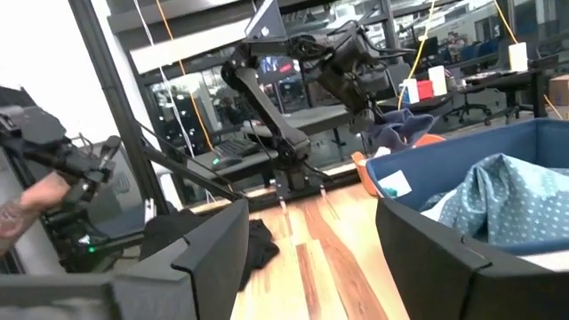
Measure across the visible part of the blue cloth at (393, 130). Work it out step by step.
True span ≈ 14.3 cm
Endpoints: (369, 139), (433, 118)
Span in the image = sqrt((433 - 369)^2 + (139 - 118)^2) = 67 px
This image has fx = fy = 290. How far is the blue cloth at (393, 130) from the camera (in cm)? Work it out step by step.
Depth = focal length * true span / span in the image = 290 * 14.3 / 67 = 61.9 cm
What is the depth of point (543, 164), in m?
0.435
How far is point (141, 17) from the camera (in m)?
2.981
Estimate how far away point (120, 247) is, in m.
0.758
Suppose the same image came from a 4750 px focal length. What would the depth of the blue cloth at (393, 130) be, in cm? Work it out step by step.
Depth = focal length * true span / span in the image = 4750 * 14.3 / 67 = 1013.8 cm
